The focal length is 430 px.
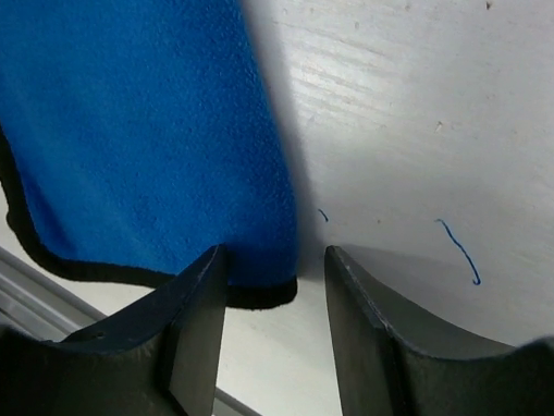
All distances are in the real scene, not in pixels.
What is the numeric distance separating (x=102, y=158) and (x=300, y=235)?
81mm

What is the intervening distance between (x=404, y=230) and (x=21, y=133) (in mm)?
163

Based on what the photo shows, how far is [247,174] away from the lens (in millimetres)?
140

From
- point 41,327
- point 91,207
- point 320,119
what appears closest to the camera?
point 320,119

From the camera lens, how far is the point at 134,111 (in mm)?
147

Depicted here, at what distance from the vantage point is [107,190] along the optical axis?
17.1 centimetres

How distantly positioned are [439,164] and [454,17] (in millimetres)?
38

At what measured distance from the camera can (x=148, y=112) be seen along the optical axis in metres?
0.144

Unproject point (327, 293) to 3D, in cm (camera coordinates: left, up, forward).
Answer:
(-1.8, -3.0, 15.1)

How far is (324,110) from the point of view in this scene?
13.0 centimetres

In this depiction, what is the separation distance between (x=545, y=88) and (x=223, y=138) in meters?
0.089

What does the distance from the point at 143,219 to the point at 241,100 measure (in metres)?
0.067

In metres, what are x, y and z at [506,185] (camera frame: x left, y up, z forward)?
(-0.061, 0.006, 0.113)

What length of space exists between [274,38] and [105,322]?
9.2 cm

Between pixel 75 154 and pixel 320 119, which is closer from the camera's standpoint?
pixel 320 119

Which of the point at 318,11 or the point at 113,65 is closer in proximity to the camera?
the point at 318,11

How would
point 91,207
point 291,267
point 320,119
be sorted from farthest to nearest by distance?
point 91,207 > point 291,267 > point 320,119

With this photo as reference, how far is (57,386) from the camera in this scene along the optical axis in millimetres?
43

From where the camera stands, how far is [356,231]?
143 millimetres

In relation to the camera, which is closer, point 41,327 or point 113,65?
point 113,65

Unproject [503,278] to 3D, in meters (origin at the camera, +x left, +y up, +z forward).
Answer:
(-0.066, -0.021, 0.125)

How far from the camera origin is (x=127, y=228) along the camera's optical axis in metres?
0.174

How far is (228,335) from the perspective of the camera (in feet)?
0.669
